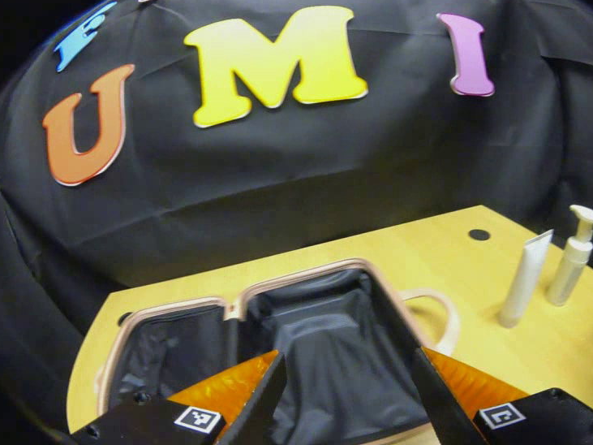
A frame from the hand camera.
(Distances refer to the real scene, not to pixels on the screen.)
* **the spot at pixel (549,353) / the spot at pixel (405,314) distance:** 241 mm
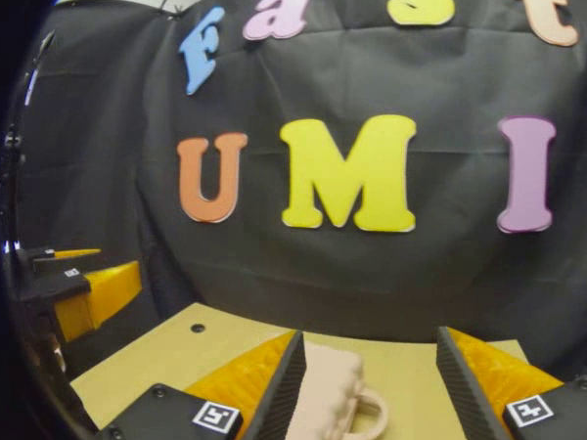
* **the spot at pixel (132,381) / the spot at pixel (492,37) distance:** 1359 mm
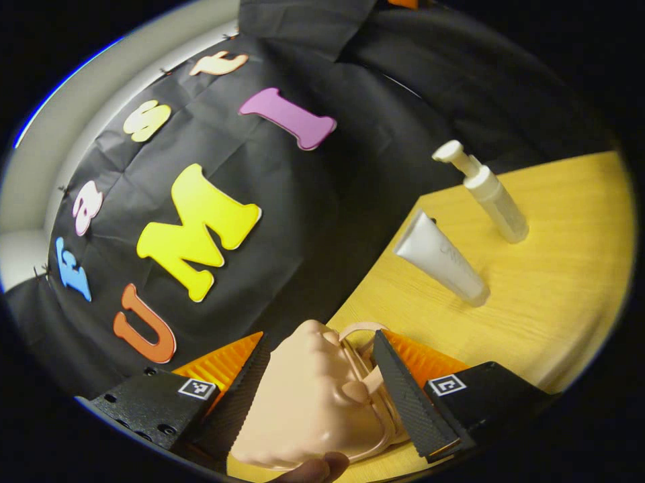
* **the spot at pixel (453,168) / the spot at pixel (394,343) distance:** 677 mm
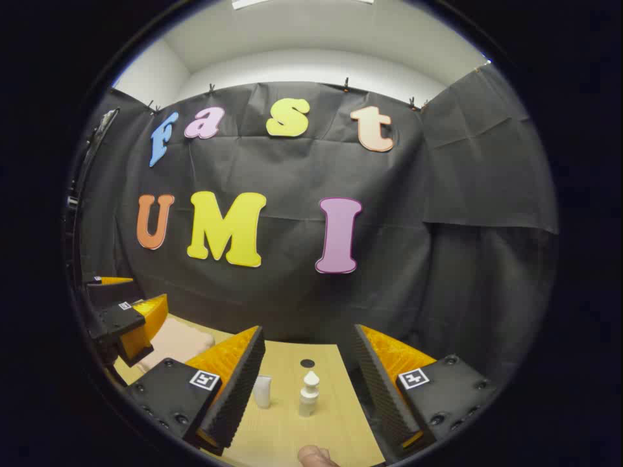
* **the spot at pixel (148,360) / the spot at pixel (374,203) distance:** 1066 mm
